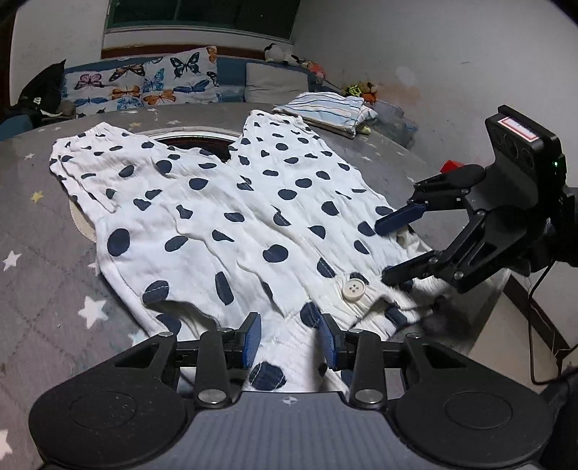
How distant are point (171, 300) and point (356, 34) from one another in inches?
105.93

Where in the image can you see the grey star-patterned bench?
[43,253]

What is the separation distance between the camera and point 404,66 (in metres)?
1.592

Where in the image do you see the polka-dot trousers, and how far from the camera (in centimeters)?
(231,217), 22.5 centimeters

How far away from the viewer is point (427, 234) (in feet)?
1.069

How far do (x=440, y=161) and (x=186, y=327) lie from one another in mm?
2018

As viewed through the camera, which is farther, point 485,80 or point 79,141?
point 485,80

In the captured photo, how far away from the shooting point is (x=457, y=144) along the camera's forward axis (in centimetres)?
150.6

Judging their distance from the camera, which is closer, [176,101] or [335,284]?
[335,284]

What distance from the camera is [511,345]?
1.169m

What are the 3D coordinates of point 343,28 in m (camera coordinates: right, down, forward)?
(0.494, -2.156, 1.857)

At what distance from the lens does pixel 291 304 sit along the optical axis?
17.0 cm

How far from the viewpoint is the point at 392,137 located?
1707 mm

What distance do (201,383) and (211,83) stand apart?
206.2 cm

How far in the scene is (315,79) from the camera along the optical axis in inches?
83.75

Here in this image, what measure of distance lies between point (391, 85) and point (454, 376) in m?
2.316

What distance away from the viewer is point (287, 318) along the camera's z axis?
0.161 m

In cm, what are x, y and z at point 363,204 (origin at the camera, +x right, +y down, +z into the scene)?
(8.4, -5.7, 29.9)

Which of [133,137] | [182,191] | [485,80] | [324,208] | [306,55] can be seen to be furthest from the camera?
[306,55]
